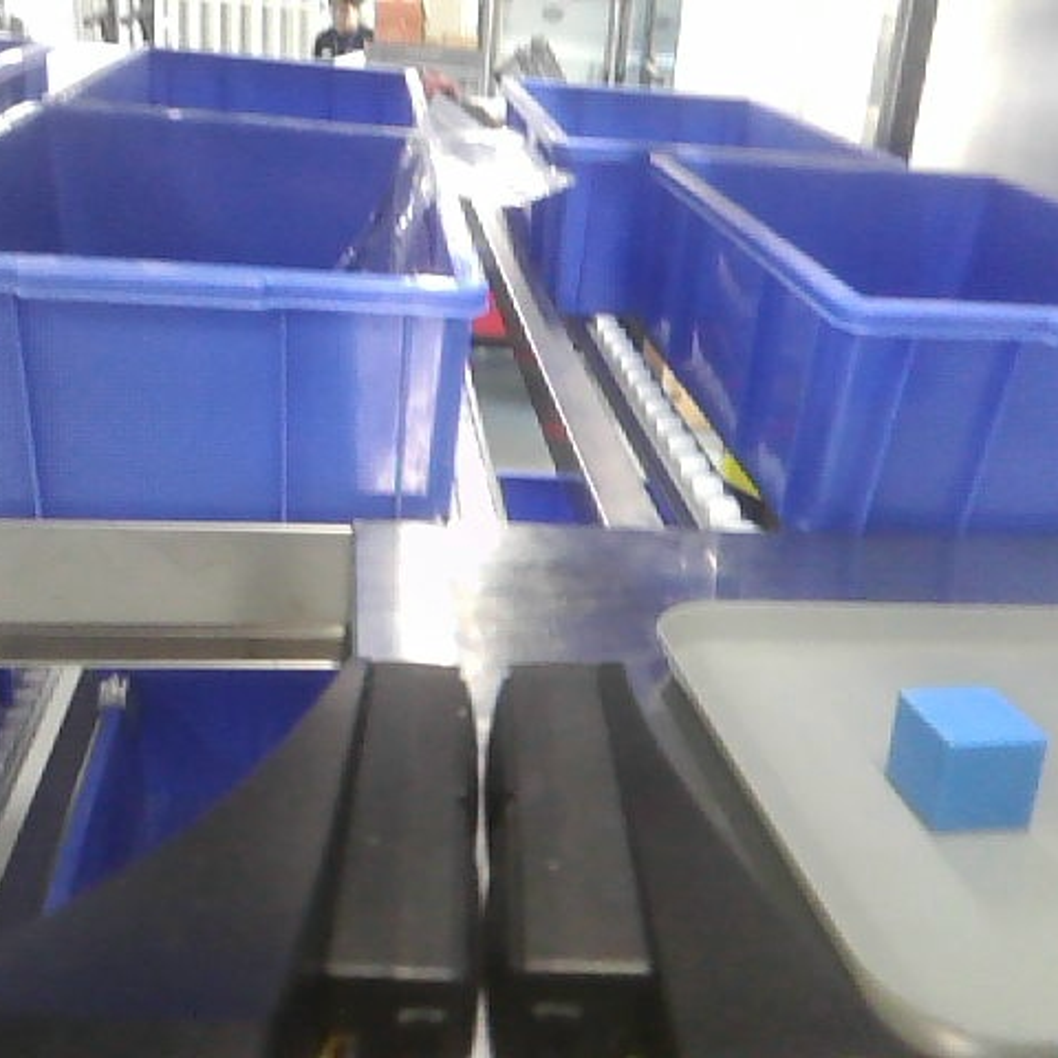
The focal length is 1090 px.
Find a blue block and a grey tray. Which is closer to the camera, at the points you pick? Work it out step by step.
Blue block: pixel (966, 750), depth ≈ 35.5 cm
Grey tray: pixel (1030, 942), depth ≈ 32.0 cm
Comparison: 32.0 < 35.5
Closer: grey tray
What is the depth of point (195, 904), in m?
0.07
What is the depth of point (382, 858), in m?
0.09
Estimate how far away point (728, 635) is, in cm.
48.4
